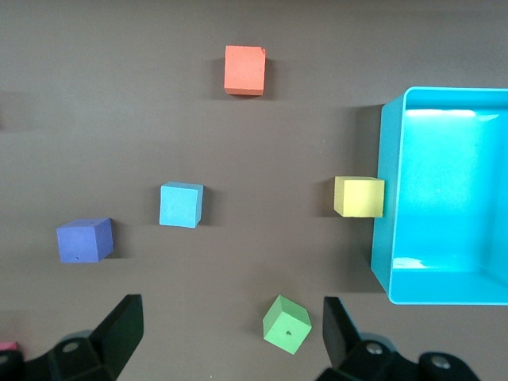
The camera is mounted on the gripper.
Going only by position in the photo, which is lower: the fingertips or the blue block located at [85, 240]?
In the photo, the fingertips appear lower than the blue block located at [85, 240].
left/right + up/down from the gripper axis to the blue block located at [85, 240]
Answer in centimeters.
You'd move 26.1 cm left and 5.6 cm down.
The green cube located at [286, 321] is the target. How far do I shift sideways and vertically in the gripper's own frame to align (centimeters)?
Shift 6.6 cm right and 19.9 cm down.
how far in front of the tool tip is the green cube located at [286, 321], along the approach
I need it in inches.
About 13.0 in.
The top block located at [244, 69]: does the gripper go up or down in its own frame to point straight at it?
It's up in the gripper's frame.
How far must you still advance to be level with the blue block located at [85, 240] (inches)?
That'd be 12.8 in.
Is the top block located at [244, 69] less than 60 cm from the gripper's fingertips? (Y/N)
Y
